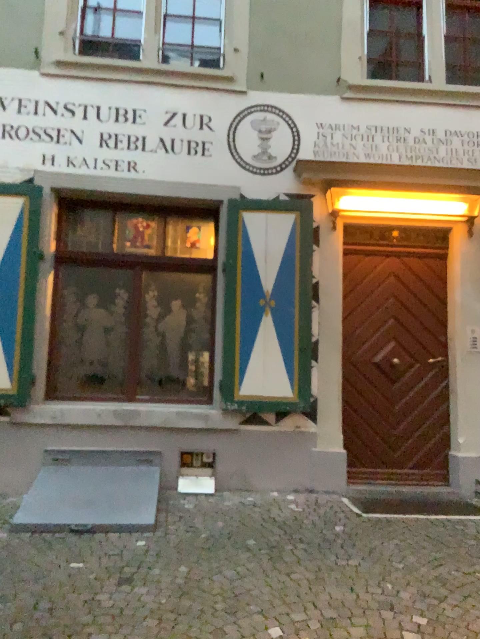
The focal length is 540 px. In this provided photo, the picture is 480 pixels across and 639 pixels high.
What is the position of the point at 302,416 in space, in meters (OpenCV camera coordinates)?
(0.56, 0.92, 4.73)

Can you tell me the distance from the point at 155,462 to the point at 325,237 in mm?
2519

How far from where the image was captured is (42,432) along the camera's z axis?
14.9 feet

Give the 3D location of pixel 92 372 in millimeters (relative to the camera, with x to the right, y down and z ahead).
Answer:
(-1328, 539, 4852)

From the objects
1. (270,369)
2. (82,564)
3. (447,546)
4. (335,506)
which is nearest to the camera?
(82,564)

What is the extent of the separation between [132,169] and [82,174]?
1.46 feet

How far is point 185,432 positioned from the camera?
15.4ft

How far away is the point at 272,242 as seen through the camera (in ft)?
15.8

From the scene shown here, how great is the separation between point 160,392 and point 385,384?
2076 mm

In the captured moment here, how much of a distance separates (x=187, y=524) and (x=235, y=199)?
110 inches

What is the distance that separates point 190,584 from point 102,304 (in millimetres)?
2770

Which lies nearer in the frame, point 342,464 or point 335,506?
point 335,506

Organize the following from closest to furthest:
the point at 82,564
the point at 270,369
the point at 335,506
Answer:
the point at 82,564, the point at 335,506, the point at 270,369

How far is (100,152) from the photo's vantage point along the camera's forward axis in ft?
16.3

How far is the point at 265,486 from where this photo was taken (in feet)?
15.1

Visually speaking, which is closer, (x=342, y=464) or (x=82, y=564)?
(x=82, y=564)

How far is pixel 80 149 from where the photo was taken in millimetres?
4926

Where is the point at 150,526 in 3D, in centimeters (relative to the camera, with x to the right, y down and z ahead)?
(-61, 147, 367)

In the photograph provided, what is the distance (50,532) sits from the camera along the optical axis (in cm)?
356

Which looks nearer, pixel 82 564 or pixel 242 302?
pixel 82 564

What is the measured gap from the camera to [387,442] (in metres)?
4.90

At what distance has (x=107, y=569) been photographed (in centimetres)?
306

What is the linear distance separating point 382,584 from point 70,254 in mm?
3697
